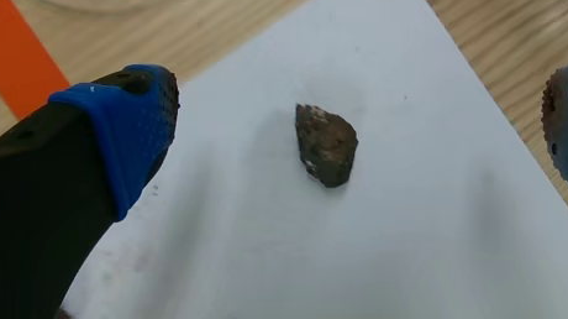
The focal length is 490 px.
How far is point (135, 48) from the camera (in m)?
0.163
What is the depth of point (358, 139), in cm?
17.0
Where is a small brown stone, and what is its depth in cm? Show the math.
Pixel: (327, 144)
Opposite edges: (326, 111), (326, 187)
Size in the image = 187 - 111 = 76 px
Physical size ≈ 2.5 cm
Depth = focal length × physical size / size in the image = 490 × 2.5 / 76 = 16.1 cm
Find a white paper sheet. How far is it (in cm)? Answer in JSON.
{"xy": [415, 281], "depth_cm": 16.9}
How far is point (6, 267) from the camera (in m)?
0.068
